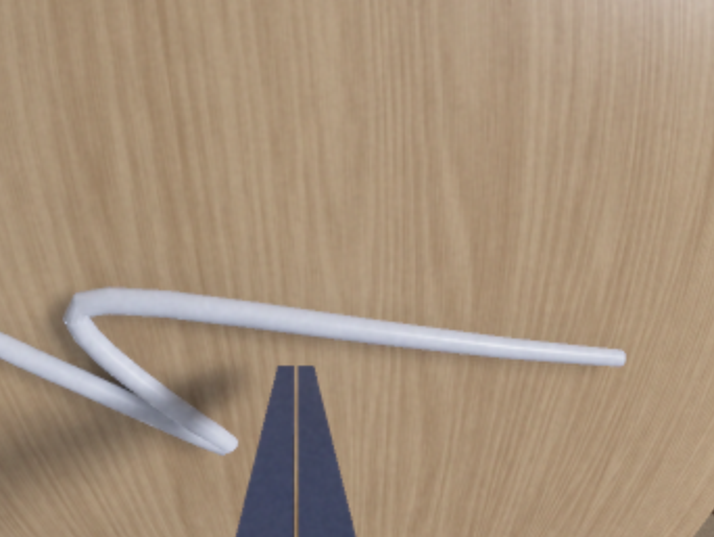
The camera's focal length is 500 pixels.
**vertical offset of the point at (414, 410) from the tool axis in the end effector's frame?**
Shift 0.025 m down to line up.

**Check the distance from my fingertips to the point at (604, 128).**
Around 0.107 m, I'd say.

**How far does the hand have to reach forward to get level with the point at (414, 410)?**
Approx. 0.019 m.

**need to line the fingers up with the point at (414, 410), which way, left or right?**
Easy: right.

